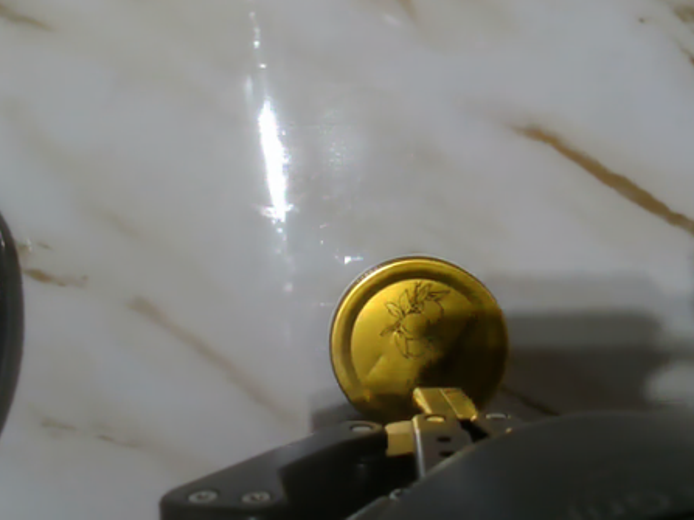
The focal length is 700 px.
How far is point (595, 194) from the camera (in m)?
0.288
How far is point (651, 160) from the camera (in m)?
0.287
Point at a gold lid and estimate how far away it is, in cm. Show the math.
Location: (418, 328)
Opposite edges: (332, 352), (503, 321)
Apparent size = sqrt((503 - 332)^2 + (352 - 321)^2) = 174 px
True size ≈ 6.9 cm
Distance = focal length * true size / apparent size = 700 * 6.9 / 174 = 27.8 cm
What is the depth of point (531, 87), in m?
0.288
